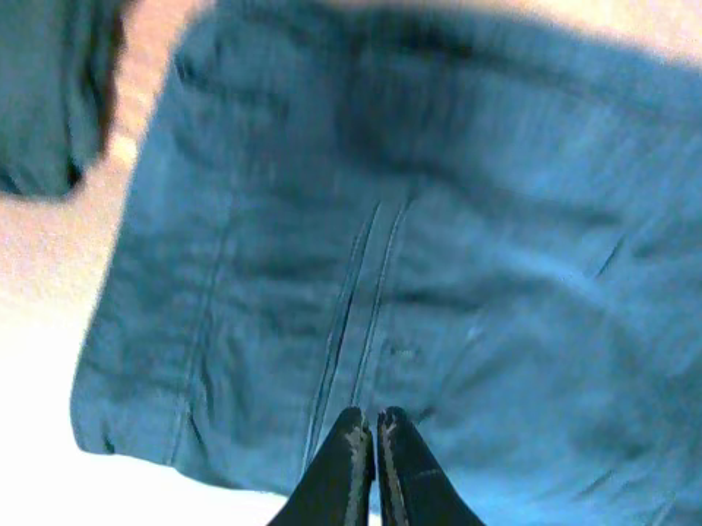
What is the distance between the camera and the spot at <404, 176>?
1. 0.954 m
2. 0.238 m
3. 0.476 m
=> 2
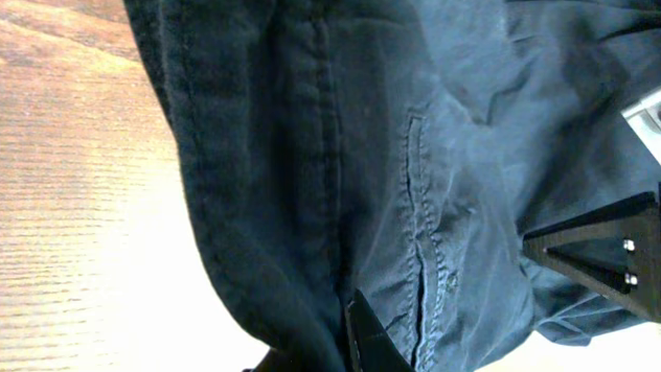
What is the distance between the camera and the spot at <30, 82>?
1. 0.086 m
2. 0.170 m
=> 2
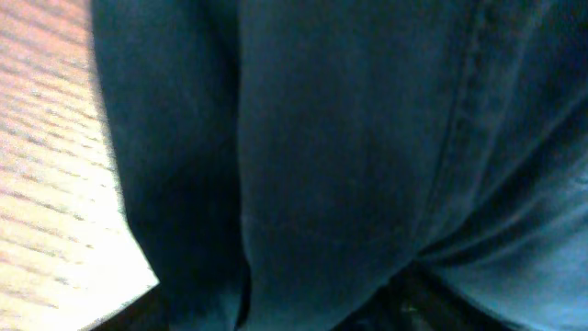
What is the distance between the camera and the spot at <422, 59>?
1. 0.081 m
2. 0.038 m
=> 1
